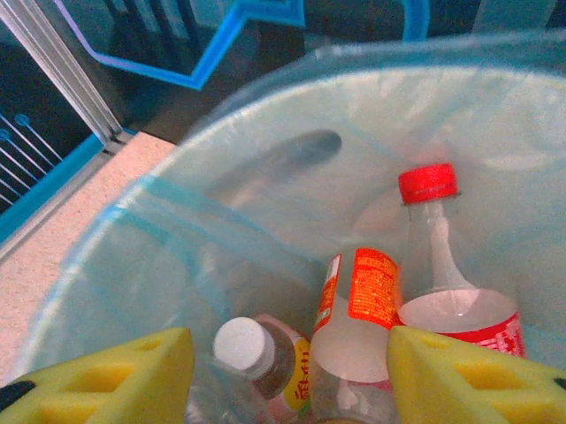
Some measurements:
Which of the spot at pixel x=191, y=46 or the spot at pixel x=524, y=333 is the shorter distance from the camera? -> spot at pixel x=524, y=333
how far the spot at pixel x=300, y=135 from the spot at pixel x=138, y=89
Report lengths in cm. Leave out the unit. -> 44.6
How far away from the viewer does the spot at pixel x=300, y=135 sit (cm)? Leave out the unit. -> 18.1
Which object has the greater depth, the spot at pixel x=163, y=49 or the spot at pixel x=65, y=250? -> spot at pixel x=65, y=250
I need to know which is nearer the camera, the spot at pixel x=271, y=355 or the spot at pixel x=138, y=89. -> spot at pixel x=271, y=355
Measure how far the spot at pixel x=524, y=333 and the spot at pixel x=271, y=355 are from each other. Report lengths in cm. Leave out the unit. -> 14.6
